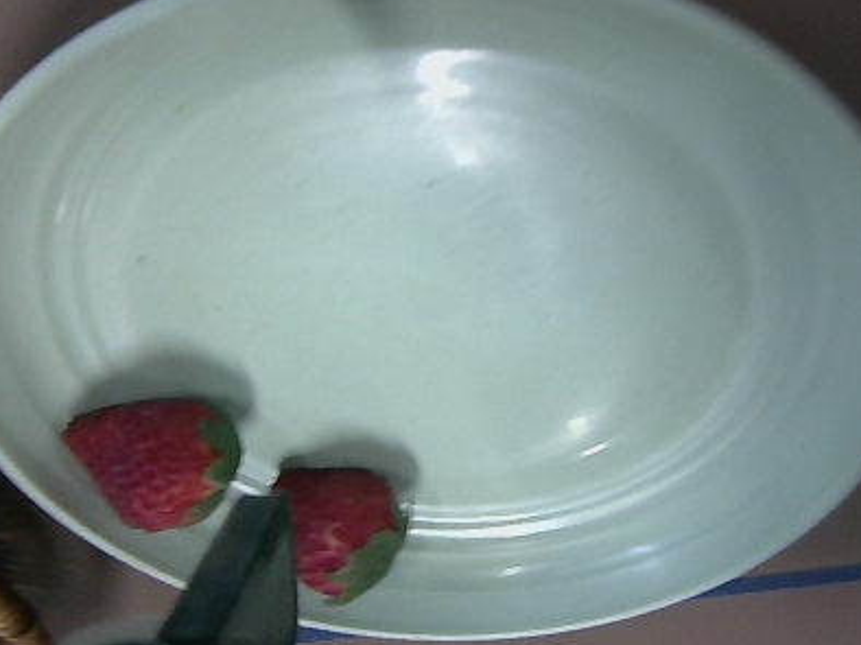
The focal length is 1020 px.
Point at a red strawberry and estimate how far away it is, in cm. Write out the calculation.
Pixel: (160, 458)
Edge pixels: (91, 477), (239, 447)
Size in pixels = √((239 − 91)² + (477 − 447)²) = 151 px
Real size ≈ 3.2 cm
Depth = focal length × real size / size in pixels = 1020 × 3.2 / 151 = 21.6 cm
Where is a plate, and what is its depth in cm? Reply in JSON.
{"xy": [499, 230], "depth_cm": 20.5}
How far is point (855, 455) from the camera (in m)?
0.224
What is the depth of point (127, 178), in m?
0.191
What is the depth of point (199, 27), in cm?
15.8
